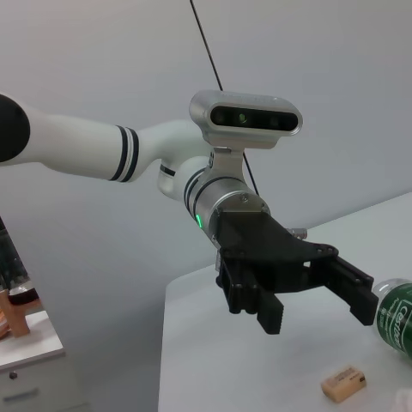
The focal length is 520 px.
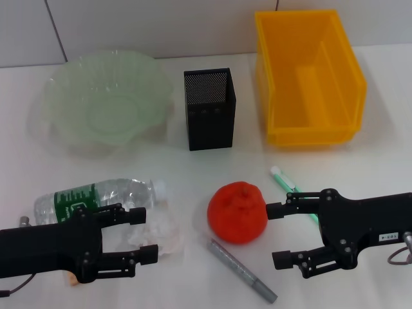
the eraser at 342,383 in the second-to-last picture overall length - 36 millimeters.
